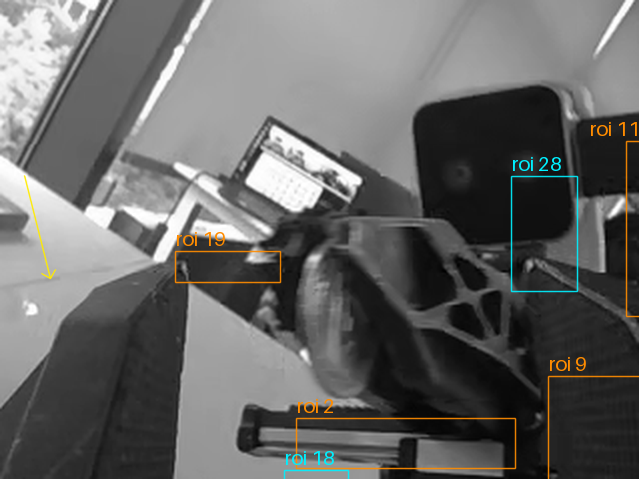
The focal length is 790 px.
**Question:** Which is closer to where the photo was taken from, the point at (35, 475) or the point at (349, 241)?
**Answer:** point at (35, 475)

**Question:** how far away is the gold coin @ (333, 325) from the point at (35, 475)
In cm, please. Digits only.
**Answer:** 5.2

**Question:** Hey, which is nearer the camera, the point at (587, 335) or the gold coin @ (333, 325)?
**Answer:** point at (587, 335)

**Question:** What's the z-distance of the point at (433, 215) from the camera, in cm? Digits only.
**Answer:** 21.3

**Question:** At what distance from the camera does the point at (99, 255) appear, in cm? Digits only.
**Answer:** 70.0

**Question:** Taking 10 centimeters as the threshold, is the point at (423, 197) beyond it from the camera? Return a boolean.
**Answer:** true

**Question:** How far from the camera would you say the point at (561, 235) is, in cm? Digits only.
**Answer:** 19.8

